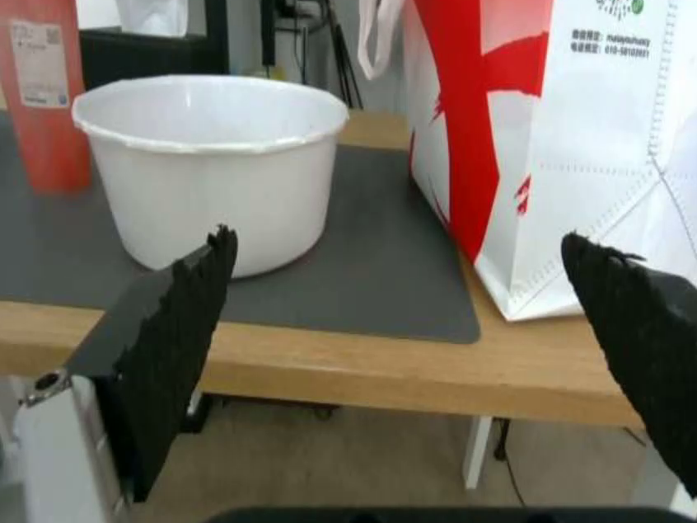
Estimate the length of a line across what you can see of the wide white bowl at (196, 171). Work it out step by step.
Physical span ≈ 18.2 cm
Opposite edges: (94, 161), (330, 186)
Span in pixels = √((330 − 94)² + (186 − 161)²) = 237 px
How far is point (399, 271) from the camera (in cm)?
36.6
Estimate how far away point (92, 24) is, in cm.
81.7
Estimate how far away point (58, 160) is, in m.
0.413
